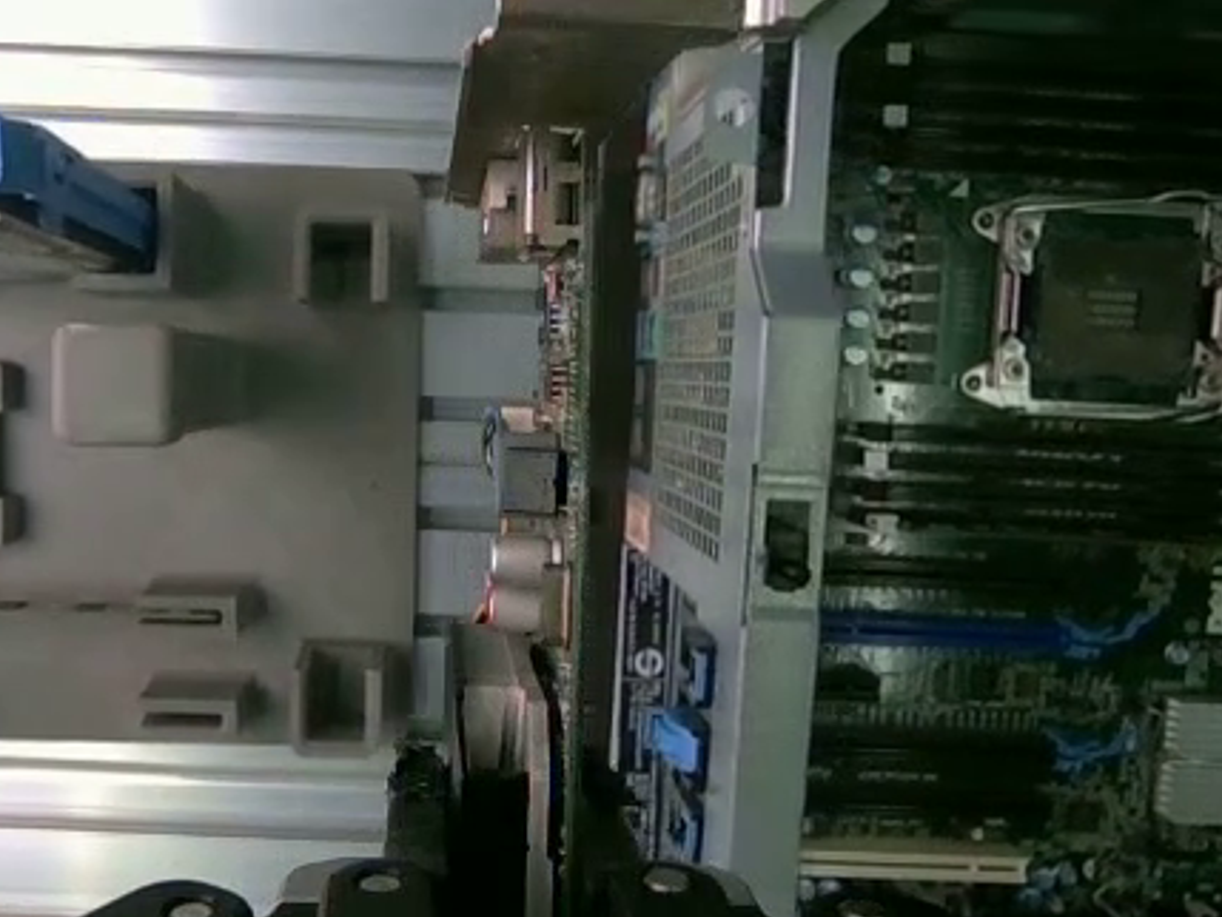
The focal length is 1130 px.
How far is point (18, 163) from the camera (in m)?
0.24
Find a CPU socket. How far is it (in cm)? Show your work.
Pixel: (1115, 286)
Endpoints: (1105, 203), (1105, 417)
Apparent span = 417 - 203 = 214 px
True span ≈ 7.4 cm
Distance from the camera = focal length * true span / apparent span = 1130 * 7.4 / 214 = 39.1 cm
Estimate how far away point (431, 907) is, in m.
0.10
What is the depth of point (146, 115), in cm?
40.0
